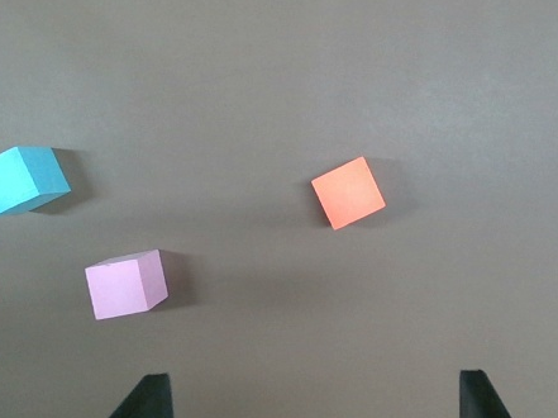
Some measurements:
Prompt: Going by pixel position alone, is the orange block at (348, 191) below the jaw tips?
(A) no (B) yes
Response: (A) no

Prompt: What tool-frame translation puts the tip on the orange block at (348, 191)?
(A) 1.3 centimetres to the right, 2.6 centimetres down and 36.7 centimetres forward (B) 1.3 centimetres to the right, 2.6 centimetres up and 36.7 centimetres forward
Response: (B) 1.3 centimetres to the right, 2.6 centimetres up and 36.7 centimetres forward

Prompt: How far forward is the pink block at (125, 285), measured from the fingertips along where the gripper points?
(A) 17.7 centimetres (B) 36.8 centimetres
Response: (B) 36.8 centimetres

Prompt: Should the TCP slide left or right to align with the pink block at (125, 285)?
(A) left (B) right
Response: (A) left

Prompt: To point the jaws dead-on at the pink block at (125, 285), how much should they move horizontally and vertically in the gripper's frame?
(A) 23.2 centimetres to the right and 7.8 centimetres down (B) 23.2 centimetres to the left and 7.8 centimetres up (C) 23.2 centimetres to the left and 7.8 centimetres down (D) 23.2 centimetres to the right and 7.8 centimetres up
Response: (C) 23.2 centimetres to the left and 7.8 centimetres down

